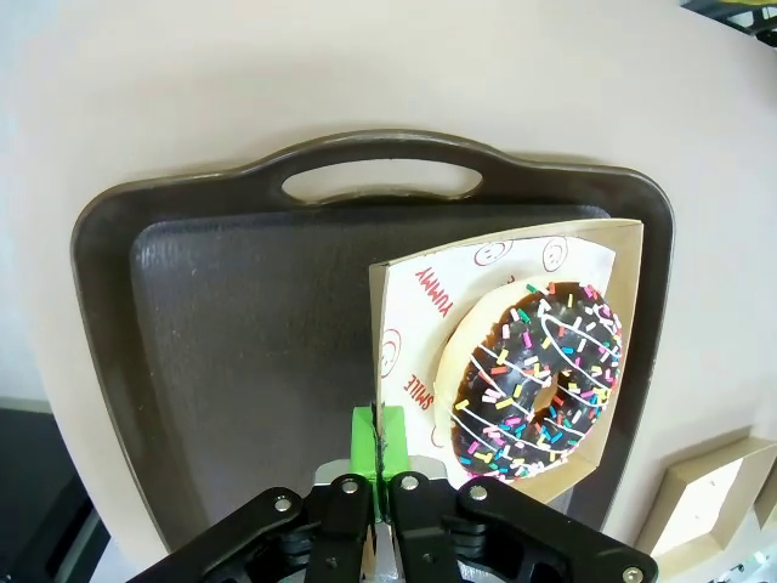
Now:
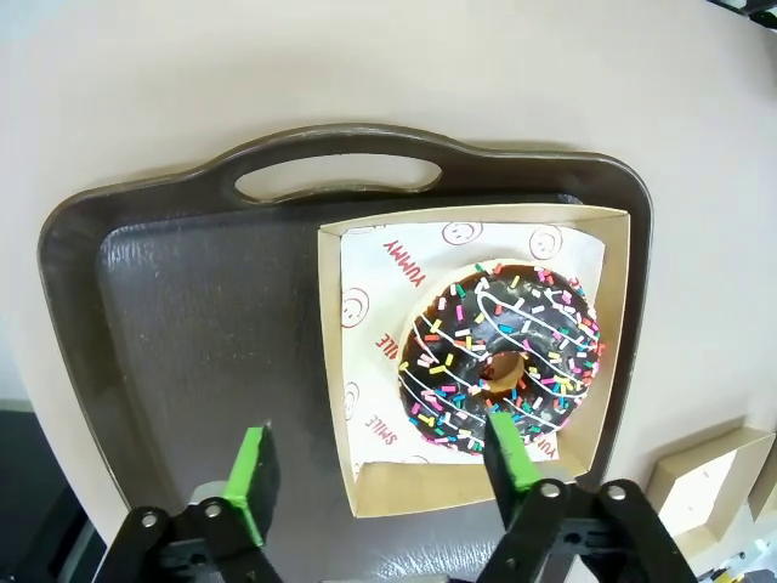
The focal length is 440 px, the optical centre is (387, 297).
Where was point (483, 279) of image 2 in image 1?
moved
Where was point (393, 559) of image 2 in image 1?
hidden
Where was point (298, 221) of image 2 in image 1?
[338, 224]
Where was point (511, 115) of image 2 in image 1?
[545, 129]
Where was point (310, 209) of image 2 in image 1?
[351, 212]
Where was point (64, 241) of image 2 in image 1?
[100, 233]
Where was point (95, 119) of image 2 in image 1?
[134, 113]
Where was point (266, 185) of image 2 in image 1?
[311, 186]
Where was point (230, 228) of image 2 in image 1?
[270, 228]
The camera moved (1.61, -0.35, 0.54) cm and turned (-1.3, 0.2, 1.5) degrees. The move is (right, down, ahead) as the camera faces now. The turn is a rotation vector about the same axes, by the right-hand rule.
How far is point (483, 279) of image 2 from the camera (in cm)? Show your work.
Same point in image 1: it moved, so can't triangulate
Depth ≈ 16.6 cm
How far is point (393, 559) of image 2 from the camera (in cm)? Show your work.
Same point in image 1: hidden, so can't triangulate
Depth ≈ 26.7 cm
